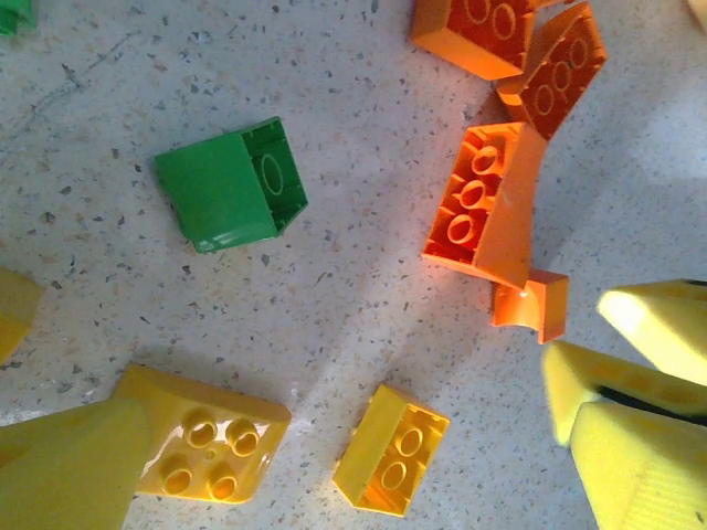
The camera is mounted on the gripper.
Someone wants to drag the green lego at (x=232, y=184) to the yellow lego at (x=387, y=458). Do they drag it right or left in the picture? Right
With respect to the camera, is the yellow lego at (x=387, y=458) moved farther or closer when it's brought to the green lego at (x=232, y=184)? Closer
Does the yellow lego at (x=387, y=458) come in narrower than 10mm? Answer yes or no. No
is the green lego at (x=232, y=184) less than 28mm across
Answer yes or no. No
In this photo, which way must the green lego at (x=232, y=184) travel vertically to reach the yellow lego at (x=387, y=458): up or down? Down
